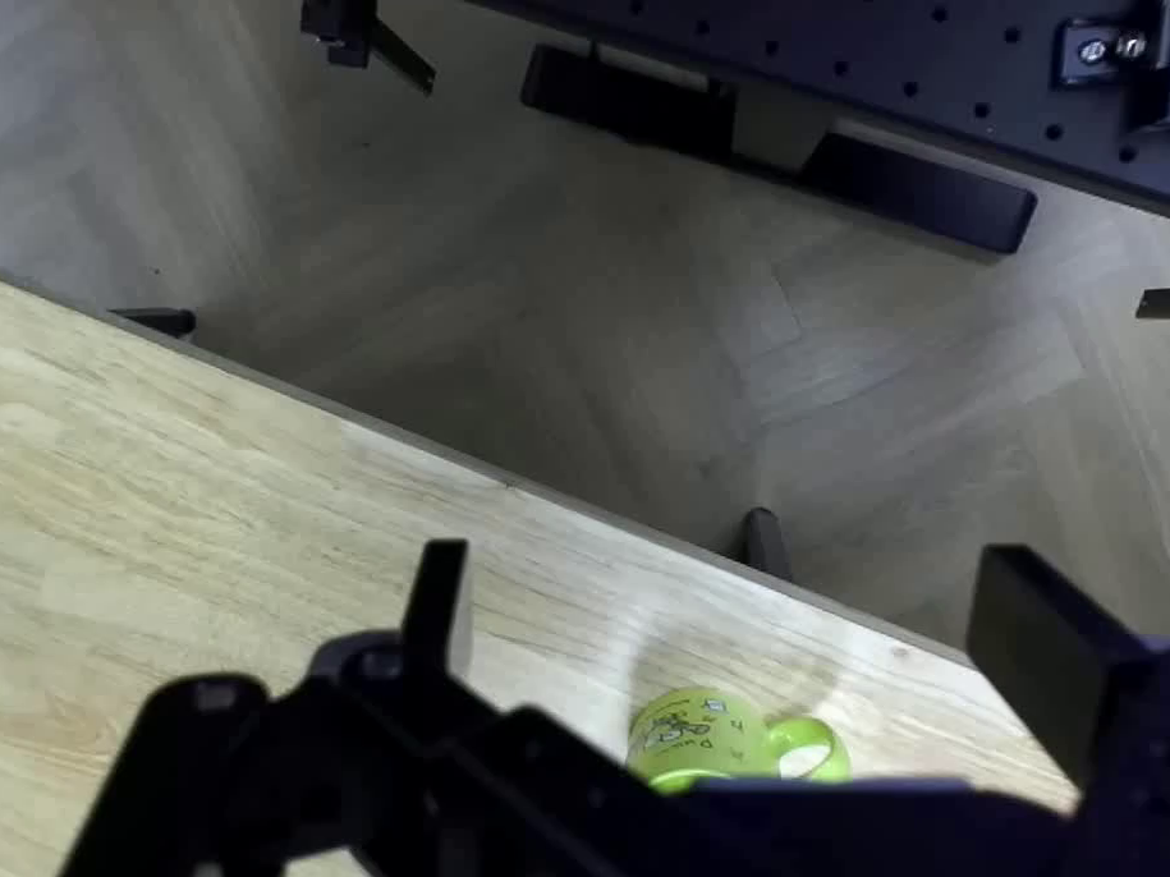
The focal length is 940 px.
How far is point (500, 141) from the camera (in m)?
1.20
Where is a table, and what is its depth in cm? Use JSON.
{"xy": [47, 513], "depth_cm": 57.7}
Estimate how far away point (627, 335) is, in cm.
120.6
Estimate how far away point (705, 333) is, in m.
1.19
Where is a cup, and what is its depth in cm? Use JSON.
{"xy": [701, 740], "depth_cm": 46.5}
